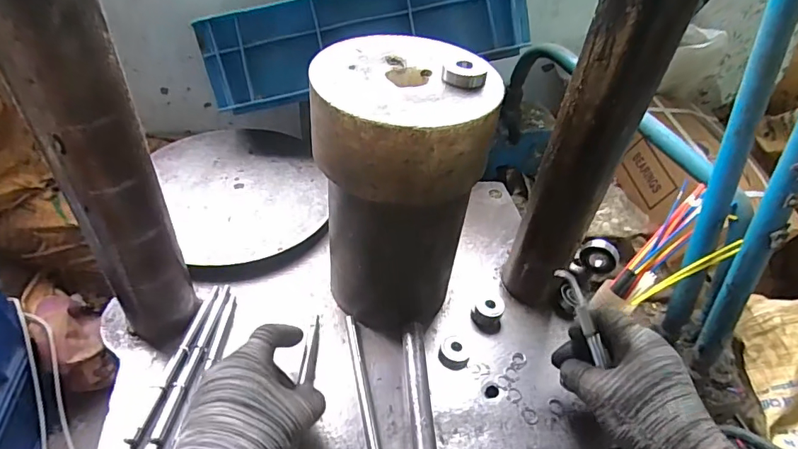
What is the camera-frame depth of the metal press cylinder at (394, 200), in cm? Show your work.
Edge pixels: (397, 35), (397, 330)
True size across the view ≈ 26.9 cm
Apparent size = 330 - 35 = 295 px
Focal length ≈ 480 px
Depth = focal length * true size / apparent size = 480 * 26.9 / 295 = 43.8 cm
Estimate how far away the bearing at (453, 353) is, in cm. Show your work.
Edge pixels: (453, 335), (453, 370)
True size across the view ≈ 3.5 cm
Apparent size = 370 - 335 = 35 px
Depth = focal length * true size / apparent size = 480 * 3.5 / 35 = 48.0 cm
